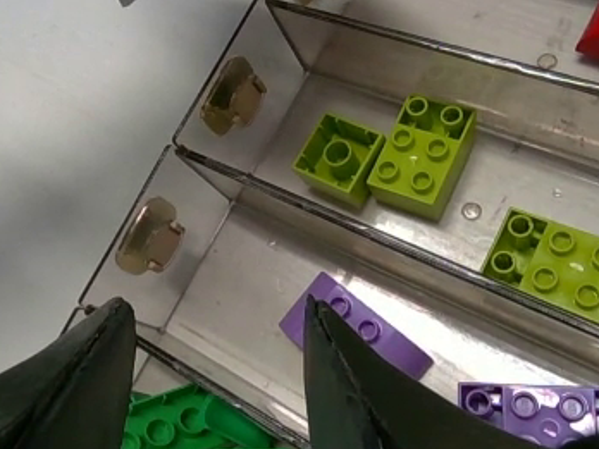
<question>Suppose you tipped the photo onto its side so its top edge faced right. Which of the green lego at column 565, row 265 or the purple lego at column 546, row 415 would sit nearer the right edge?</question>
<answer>The green lego</answer>
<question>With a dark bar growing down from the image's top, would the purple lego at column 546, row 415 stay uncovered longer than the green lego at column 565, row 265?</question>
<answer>Yes</answer>
